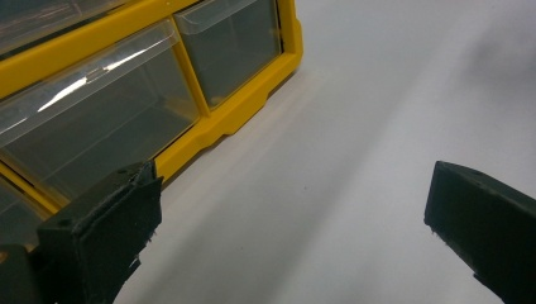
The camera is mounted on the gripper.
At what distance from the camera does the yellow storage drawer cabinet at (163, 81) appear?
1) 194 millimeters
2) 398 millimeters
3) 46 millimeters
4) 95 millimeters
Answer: 1
